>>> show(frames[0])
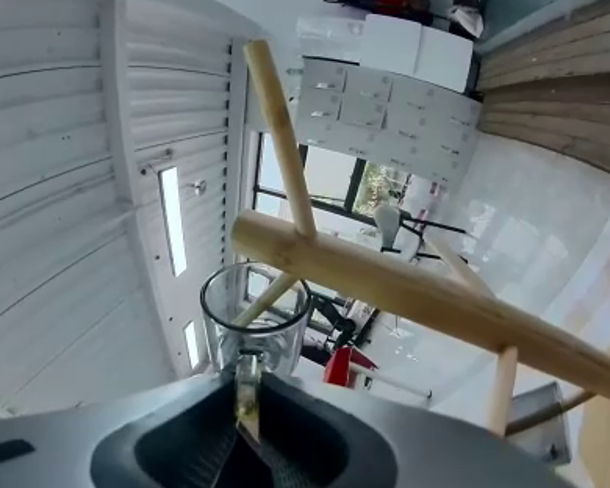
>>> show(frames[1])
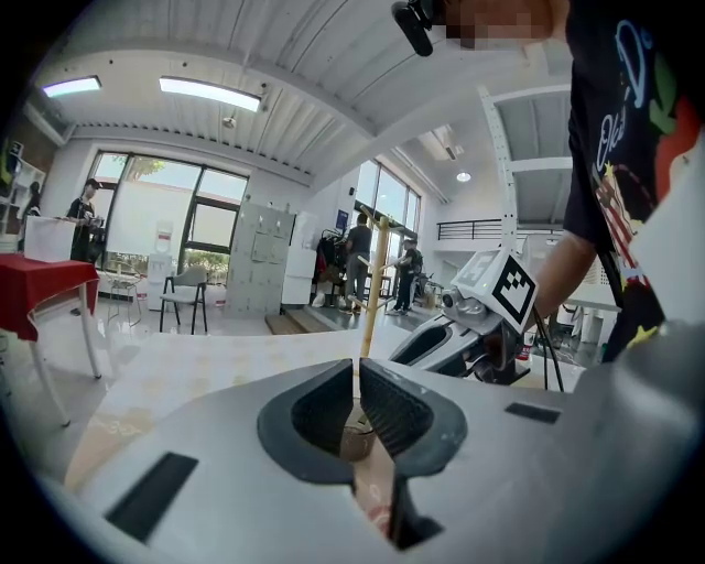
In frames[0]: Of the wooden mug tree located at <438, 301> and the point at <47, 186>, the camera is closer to the wooden mug tree located at <438, 301>.
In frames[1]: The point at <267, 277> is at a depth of 2.6 m.
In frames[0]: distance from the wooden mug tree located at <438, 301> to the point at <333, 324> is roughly 4.3 m
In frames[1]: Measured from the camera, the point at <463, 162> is 4.6 m away.
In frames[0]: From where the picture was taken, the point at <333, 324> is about 4.2 m away.
